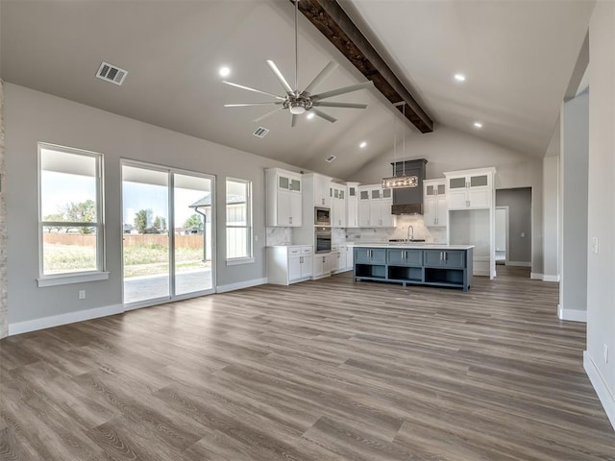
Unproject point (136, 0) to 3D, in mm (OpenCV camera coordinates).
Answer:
(-1771, -2390, 3322)

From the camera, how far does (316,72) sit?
549cm

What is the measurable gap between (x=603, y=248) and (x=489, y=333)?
6.11 ft

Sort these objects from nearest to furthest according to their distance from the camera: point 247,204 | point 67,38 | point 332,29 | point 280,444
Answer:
point 280,444 → point 67,38 → point 332,29 → point 247,204

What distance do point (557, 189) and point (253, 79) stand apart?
7276 millimetres

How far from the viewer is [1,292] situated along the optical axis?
3721mm

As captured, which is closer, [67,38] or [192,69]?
[67,38]

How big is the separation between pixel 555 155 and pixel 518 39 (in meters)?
5.30

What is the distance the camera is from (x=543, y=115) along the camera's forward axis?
5.14 m

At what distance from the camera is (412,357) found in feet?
10.2

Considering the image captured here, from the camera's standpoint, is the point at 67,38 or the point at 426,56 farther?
the point at 426,56

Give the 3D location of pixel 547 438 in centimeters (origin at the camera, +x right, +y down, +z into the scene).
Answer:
(142, 123, 189)

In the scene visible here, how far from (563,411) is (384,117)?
287 inches

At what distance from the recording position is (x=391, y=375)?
2.74 metres

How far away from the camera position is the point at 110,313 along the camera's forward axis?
477cm

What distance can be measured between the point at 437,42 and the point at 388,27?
67 cm

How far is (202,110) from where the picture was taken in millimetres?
5406

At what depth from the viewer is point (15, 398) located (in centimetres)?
240

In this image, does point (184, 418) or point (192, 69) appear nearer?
point (184, 418)

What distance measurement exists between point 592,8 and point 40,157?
602cm

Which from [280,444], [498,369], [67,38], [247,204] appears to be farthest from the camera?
[247,204]

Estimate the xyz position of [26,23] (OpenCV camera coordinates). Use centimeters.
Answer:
(-287, -212, 327)

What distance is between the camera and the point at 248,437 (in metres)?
1.93
